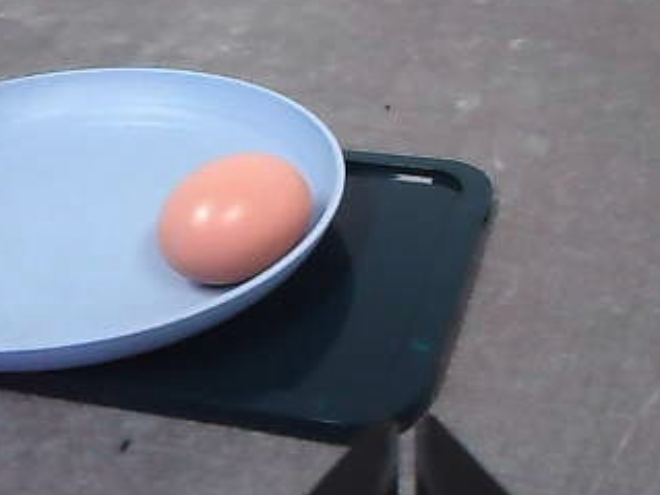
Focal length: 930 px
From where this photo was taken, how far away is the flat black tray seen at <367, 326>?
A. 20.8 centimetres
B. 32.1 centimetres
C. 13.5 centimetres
B.

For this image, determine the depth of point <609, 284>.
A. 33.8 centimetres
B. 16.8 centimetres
A.

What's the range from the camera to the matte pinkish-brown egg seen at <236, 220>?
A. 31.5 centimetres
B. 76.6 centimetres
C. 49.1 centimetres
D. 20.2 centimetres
A.

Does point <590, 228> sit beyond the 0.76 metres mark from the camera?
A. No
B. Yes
A.

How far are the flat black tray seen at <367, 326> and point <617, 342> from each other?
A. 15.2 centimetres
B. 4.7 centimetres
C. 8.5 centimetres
C.

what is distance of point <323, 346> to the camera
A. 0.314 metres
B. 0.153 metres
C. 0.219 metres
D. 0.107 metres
A.

